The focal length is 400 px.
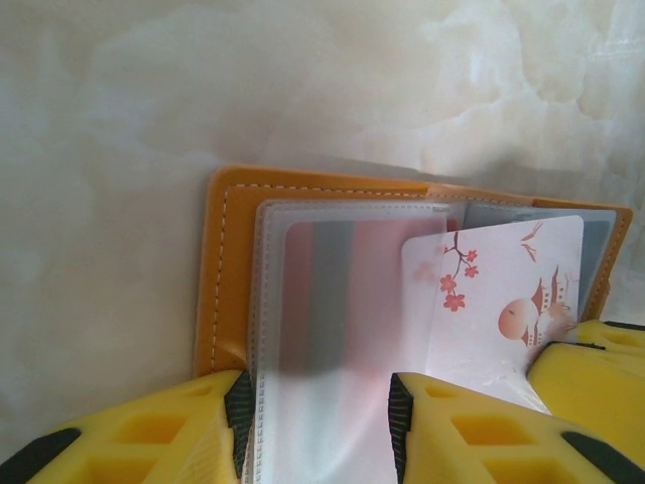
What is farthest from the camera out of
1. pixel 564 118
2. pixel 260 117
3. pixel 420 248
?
pixel 564 118

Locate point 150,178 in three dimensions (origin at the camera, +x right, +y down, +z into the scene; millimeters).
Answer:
(-31, -12, 73)

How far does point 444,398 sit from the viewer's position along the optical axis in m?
0.075

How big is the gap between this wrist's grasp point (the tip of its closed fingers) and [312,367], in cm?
0.5

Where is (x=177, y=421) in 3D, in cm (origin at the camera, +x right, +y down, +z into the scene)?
(-2.4, 3.1, 7.0)

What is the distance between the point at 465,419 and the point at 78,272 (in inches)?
2.91

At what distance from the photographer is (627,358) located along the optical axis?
0.110 metres

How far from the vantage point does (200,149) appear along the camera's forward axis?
77 mm

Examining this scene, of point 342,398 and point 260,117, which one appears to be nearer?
point 260,117

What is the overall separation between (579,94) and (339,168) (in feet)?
0.333

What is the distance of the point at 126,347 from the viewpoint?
80 mm

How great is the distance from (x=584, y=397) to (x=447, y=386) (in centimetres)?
5.5

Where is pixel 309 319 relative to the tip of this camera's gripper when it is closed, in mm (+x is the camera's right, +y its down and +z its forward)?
(-2, -17, -2)

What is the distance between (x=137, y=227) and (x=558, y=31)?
0.439 ft

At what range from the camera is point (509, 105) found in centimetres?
11.9

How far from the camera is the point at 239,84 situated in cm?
7.7

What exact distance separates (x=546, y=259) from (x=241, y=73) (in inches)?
3.73

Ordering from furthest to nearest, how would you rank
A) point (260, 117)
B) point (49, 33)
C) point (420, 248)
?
point (420, 248) → point (260, 117) → point (49, 33)

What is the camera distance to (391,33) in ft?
0.299

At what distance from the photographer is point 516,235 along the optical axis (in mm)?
109

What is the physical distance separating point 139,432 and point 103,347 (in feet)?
0.060

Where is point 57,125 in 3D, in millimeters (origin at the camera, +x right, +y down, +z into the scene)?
(-42, -20, 64)

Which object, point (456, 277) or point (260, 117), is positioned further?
point (456, 277)

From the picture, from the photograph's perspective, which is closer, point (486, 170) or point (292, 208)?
point (292, 208)

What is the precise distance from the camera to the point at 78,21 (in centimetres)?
6.2

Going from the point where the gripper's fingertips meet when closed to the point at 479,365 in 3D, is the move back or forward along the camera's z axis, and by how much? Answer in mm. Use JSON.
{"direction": "forward", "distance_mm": 24}

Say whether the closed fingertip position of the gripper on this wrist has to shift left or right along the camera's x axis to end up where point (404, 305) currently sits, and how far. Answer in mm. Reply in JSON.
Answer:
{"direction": "right", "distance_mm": 23}
